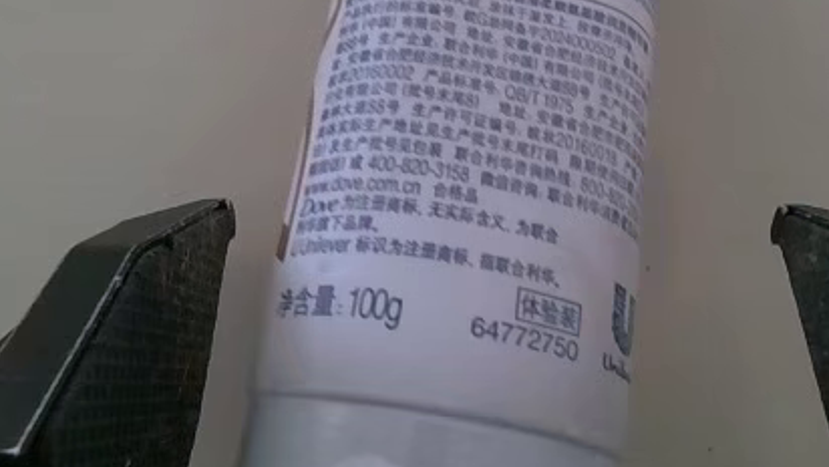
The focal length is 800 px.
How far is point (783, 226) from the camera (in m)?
0.098
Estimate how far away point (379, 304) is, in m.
0.085
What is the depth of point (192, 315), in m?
0.082
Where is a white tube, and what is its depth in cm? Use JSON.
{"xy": [445, 361], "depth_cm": 8.3}
